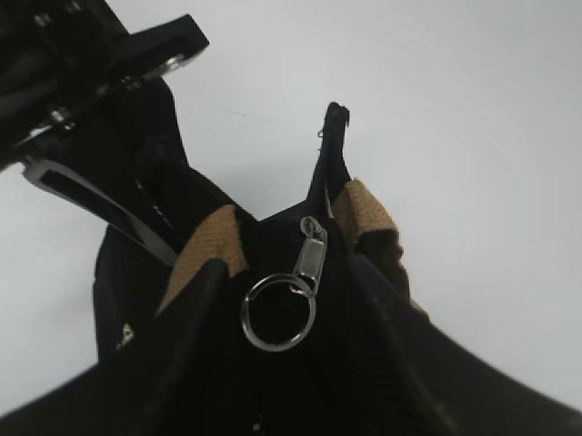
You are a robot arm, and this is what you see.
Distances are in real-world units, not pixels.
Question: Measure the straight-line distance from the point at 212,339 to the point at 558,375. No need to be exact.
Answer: About 0.33 m

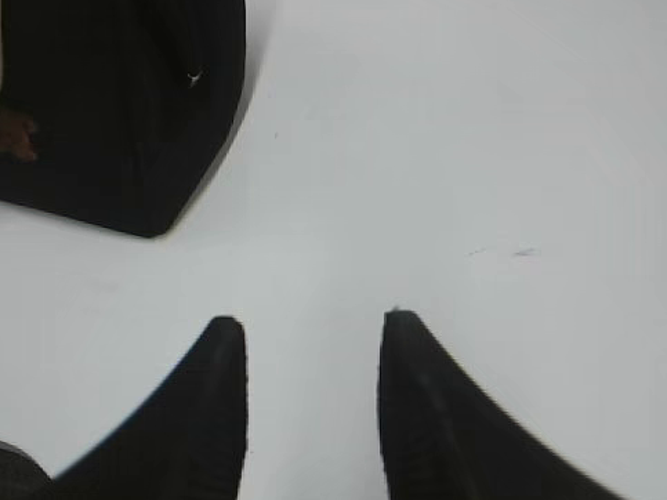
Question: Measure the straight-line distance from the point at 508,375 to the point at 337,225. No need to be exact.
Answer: About 0.13 m

